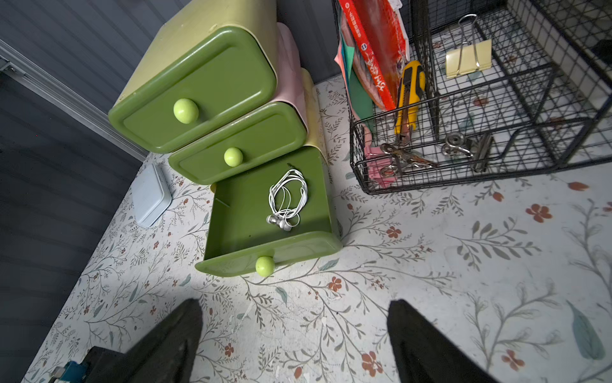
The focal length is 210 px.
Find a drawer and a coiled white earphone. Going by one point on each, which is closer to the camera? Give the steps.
Drawer: pixel (266, 133), depth: about 26.0 cm
Coiled white earphone: pixel (281, 216), depth: about 32.9 cm
Comparison: 26.0 < 32.9
Answer: drawer
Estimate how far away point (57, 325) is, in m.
0.51
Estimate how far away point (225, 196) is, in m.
0.39
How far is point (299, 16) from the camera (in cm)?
41.3
